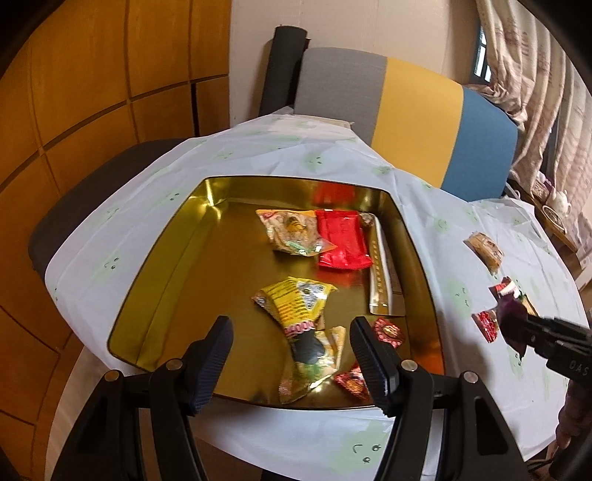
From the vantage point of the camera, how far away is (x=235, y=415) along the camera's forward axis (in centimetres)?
15.7

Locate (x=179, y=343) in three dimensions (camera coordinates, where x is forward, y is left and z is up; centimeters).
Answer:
(19.5, 11.1, -8.4)

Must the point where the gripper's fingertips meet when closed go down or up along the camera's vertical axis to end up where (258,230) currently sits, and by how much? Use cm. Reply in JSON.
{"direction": "up", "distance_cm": 7.2}

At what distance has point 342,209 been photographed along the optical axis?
1.089 feet

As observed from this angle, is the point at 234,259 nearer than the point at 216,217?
Yes

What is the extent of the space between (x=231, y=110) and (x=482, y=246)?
1498 millimetres

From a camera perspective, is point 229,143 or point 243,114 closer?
point 229,143

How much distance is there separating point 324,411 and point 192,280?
0.646 feet

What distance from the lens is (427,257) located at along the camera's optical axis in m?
0.29

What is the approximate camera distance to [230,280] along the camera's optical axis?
0.25 meters

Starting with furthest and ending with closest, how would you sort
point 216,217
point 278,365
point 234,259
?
point 216,217 → point 234,259 → point 278,365

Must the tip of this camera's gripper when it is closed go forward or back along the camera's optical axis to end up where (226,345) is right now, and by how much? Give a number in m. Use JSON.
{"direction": "back", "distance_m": 0.032}

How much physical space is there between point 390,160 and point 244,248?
0.90 meters

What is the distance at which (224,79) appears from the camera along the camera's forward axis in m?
1.00

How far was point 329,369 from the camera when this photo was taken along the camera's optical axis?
15.9 cm

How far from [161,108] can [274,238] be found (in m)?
0.92

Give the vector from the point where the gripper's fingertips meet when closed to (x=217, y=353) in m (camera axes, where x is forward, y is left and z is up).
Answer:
(-0.043, 0.031, -0.006)

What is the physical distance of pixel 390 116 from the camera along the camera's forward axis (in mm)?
765

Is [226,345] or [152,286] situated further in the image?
[152,286]

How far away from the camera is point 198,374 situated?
0.07 meters

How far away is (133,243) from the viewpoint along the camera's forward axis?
27.7 cm

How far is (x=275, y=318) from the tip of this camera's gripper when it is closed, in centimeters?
7.7

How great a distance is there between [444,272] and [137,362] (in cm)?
39.1

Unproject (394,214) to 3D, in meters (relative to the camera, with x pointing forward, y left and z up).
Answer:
(0.275, -0.136, 0.057)

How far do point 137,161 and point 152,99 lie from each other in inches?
16.79

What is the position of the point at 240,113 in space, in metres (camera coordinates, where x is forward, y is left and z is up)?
(1.219, 0.321, 0.928)

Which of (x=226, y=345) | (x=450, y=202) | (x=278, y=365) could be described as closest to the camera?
(x=226, y=345)
